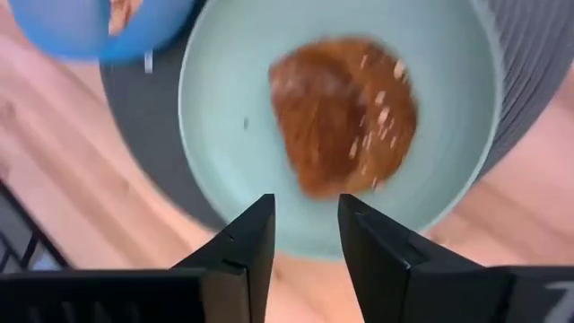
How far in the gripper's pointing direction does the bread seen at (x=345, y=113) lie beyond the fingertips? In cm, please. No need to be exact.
About 9 cm, forward only.
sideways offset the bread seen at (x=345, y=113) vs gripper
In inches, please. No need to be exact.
1 in to the right or so.
